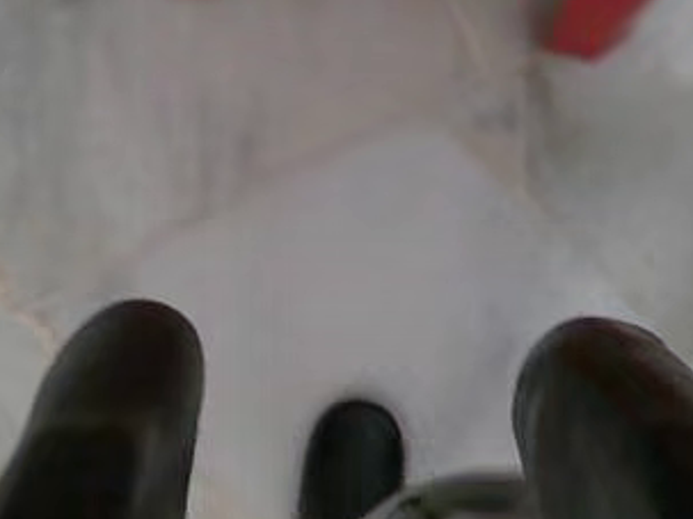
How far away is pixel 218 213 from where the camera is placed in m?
0.653

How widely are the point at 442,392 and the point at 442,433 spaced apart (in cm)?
3.0

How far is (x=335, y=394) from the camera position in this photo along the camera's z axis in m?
0.657

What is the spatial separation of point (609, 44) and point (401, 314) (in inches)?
9.23

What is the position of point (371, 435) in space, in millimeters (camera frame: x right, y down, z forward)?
(17, 121, 638)

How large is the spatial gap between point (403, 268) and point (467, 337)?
0.221 feet

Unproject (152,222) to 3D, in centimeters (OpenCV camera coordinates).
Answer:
(-13.6, -2.6, 64.8)

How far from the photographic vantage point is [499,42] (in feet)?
2.232

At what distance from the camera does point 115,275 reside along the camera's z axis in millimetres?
644

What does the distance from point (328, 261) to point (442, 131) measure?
0.404 ft

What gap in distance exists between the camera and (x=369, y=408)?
648 mm

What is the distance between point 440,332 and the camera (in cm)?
66.8

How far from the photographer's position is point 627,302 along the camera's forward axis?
0.685 m

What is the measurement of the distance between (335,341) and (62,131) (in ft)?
0.786

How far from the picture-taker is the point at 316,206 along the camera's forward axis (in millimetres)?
660

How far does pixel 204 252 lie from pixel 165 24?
0.161 m

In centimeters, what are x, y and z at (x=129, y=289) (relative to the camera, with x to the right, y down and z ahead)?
(-15.2, 2.1, 64.4)

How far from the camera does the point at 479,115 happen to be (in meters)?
0.677
